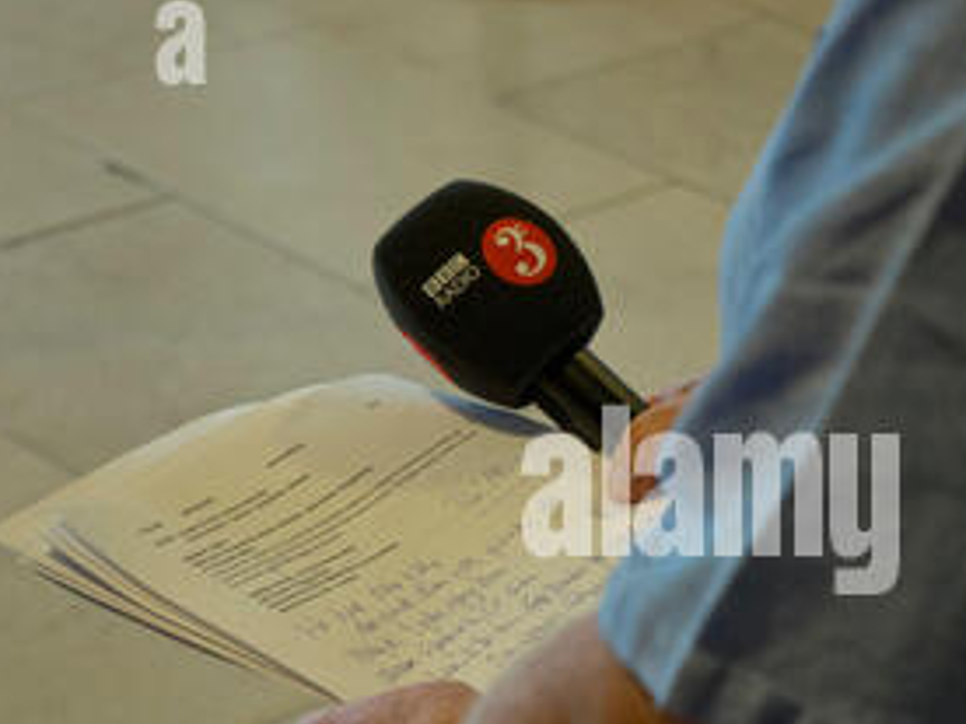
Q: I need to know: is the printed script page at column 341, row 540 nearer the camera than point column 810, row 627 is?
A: No.
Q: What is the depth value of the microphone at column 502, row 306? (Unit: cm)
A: 166.0 cm.
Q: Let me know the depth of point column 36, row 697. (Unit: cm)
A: 213.8 cm.
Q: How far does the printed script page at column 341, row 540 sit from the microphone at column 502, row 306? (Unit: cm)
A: 16.1 cm.
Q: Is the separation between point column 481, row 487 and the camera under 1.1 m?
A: No.
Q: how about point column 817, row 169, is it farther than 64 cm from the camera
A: Yes.
